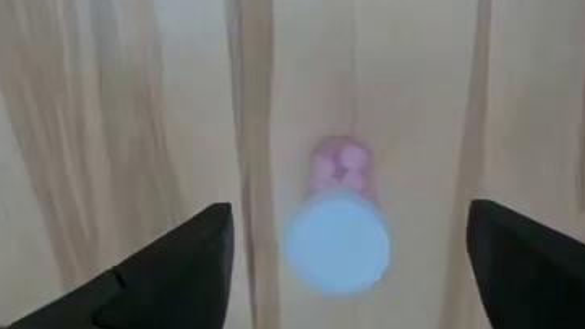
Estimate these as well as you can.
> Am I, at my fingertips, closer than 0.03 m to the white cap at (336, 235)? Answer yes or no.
Yes.
